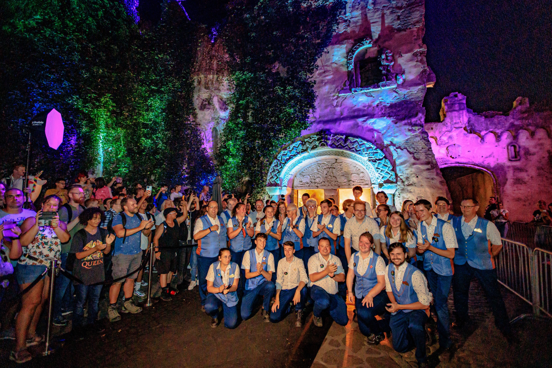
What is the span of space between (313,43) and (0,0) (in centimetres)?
1112

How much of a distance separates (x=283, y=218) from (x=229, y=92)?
718 centimetres

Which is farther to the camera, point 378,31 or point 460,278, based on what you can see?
point 378,31

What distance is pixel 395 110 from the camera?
28.6ft

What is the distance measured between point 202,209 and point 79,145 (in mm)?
7444

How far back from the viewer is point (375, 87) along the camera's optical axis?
8852 mm

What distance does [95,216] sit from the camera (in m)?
3.80

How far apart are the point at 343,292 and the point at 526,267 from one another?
3.30 metres

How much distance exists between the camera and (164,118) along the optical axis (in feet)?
37.3

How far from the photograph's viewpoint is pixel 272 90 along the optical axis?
33.6 ft

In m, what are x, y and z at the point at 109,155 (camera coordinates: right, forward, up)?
(-6.99, 11.11, 1.20)

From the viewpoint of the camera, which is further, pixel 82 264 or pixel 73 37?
pixel 73 37

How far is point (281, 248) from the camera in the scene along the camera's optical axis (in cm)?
578

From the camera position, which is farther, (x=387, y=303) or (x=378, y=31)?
(x=378, y=31)

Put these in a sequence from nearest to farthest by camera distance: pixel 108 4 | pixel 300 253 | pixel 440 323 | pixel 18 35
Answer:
pixel 440 323
pixel 300 253
pixel 18 35
pixel 108 4

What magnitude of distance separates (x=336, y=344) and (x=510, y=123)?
12877 millimetres

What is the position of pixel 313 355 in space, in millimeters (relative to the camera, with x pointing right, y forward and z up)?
(469, 3301, -2139)

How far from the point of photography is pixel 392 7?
8961mm

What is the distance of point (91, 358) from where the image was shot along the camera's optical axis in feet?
10.7

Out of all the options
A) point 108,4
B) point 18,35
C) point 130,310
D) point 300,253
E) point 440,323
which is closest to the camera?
point 440,323

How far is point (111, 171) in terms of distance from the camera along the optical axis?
11.1 m

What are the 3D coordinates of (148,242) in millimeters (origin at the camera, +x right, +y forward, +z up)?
(-2608, 5430, -1206)

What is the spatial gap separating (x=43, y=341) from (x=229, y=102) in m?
9.30
